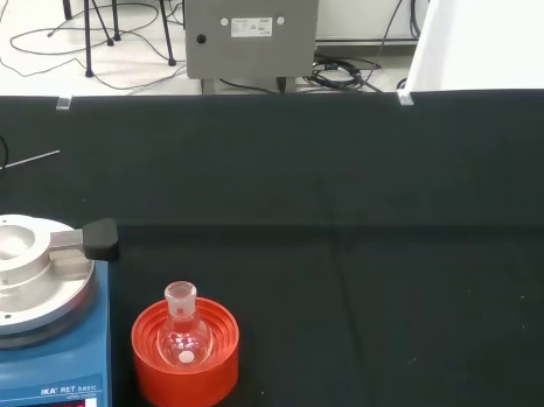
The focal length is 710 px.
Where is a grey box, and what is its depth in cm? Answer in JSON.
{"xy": [250, 29], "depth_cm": 231.5}
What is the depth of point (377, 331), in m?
0.692
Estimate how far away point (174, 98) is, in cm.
104.7
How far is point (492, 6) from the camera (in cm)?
108.6
